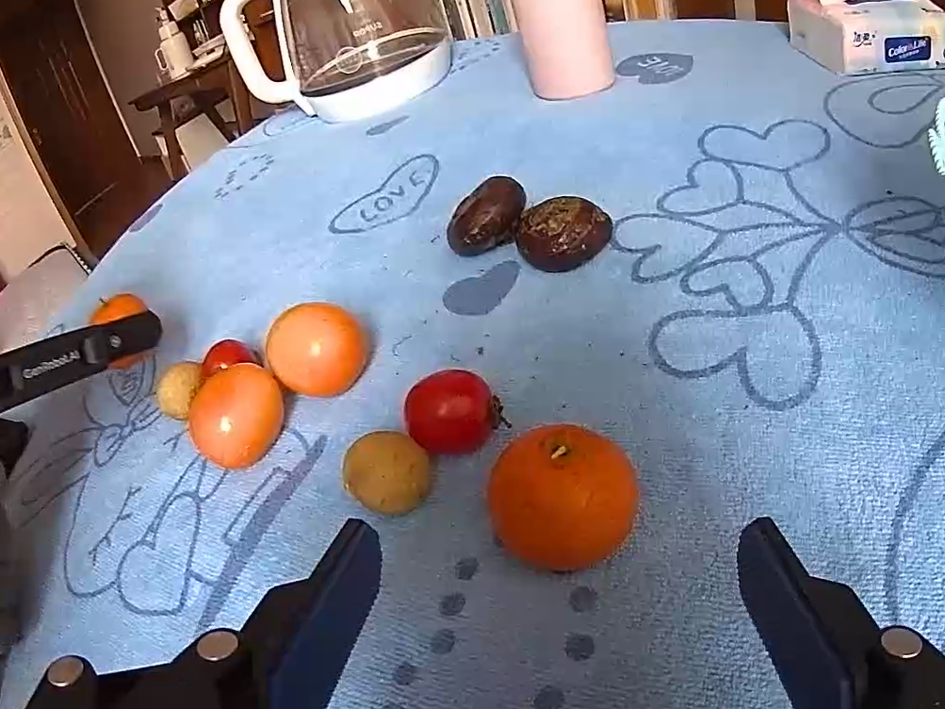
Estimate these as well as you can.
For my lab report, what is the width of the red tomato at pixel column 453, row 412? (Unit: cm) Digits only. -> 2.8
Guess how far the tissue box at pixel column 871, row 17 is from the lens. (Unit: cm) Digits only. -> 31.7
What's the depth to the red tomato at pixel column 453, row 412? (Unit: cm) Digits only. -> 17.4
